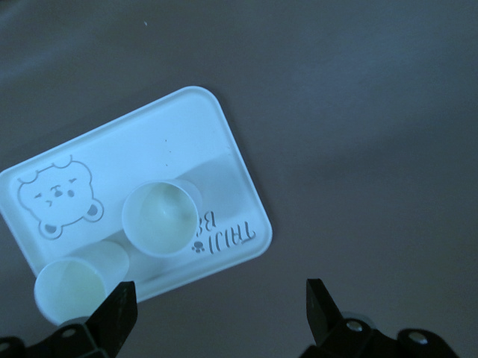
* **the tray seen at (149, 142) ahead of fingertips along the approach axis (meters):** 0.203
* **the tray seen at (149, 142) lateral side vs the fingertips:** left
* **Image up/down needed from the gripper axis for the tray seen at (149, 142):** up
